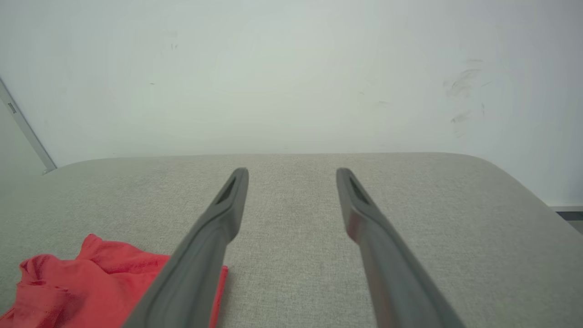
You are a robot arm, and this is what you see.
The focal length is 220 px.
In this image, the depth of pixel (205, 144) is roughly 730mm.
In this image, the depth of pixel (249, 302) is roughly 226mm.
In this image, the depth of pixel (252, 28) is roughly 553mm.
In this image, the depth of pixel (258, 71) is roughly 599mm.
In this image, the depth of pixel (48, 26) is roughly 622mm.
